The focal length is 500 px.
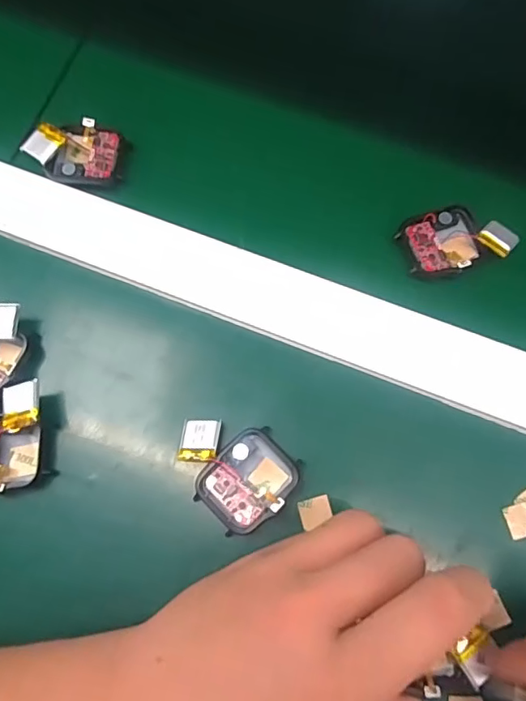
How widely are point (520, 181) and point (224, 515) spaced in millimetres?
1107

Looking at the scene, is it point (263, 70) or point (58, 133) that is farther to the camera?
point (263, 70)

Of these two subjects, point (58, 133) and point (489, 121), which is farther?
point (489, 121)

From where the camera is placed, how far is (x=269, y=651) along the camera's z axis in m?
0.166

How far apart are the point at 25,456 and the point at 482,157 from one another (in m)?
1.151

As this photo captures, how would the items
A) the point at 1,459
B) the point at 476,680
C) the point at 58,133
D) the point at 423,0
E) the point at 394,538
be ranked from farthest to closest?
the point at 423,0 > the point at 58,133 > the point at 1,459 > the point at 476,680 > the point at 394,538

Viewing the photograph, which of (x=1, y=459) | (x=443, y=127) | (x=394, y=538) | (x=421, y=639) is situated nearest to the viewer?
(x=421, y=639)

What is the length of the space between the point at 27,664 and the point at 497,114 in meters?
1.202

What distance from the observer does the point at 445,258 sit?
0.274 meters

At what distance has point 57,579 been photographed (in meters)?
0.229

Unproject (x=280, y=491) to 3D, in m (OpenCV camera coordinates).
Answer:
(0.008, 0.068, 0.238)

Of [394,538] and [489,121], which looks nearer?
[394,538]

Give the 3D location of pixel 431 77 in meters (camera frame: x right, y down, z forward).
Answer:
(0.359, -0.582, 1.068)

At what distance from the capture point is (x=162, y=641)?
0.185m

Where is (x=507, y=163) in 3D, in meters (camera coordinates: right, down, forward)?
(0.526, -0.402, 1.076)

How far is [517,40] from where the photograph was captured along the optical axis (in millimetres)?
958

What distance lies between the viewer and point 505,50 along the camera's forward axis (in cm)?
97.6

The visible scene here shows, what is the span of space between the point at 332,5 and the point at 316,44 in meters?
0.076

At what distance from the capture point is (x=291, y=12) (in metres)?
1.063

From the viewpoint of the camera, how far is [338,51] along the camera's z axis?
1.102 m

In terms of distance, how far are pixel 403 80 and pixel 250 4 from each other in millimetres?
364

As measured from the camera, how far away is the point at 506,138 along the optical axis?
1059 millimetres

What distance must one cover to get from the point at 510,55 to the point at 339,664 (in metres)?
1.157
